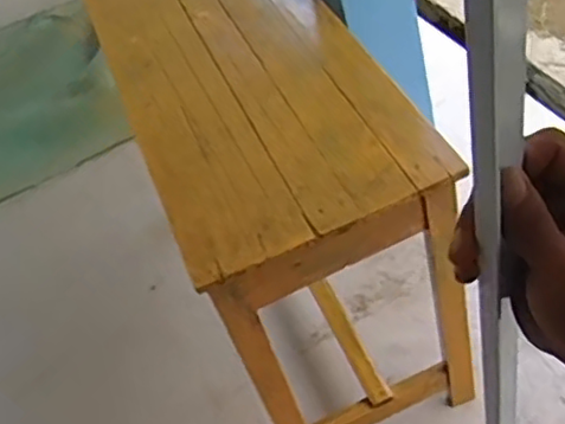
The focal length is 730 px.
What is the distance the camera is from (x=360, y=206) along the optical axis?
1113 mm

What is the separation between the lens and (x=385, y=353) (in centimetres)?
180.1

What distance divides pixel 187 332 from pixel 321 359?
35.5cm

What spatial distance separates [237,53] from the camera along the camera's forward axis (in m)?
1.49

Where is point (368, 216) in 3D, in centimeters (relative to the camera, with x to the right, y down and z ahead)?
(13.2, 0.6, 110.6)

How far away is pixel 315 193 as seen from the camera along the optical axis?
45.27 inches

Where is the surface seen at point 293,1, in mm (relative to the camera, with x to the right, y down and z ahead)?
(27, -449, 1595)

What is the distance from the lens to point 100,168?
251.9cm

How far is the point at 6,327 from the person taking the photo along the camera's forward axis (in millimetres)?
2152

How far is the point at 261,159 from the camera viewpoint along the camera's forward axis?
1.25 meters

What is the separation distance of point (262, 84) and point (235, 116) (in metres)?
0.09

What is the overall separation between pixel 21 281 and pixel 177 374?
2.268 feet

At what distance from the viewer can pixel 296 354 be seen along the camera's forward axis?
1847 millimetres

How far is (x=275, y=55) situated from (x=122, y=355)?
0.94 m

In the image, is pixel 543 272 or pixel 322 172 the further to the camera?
pixel 322 172

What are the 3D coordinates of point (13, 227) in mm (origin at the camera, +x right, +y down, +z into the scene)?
(-832, 53, 2453)

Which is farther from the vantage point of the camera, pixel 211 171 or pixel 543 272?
pixel 211 171

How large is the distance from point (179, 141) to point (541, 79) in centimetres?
174.9

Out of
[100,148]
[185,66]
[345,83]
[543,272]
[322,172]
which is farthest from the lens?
[100,148]

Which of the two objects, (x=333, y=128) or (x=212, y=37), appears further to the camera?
(x=212, y=37)

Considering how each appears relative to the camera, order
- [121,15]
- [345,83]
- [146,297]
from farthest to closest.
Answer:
[146,297] → [121,15] → [345,83]

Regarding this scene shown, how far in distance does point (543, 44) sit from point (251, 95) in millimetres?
1777

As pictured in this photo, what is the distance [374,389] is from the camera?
4.997 feet
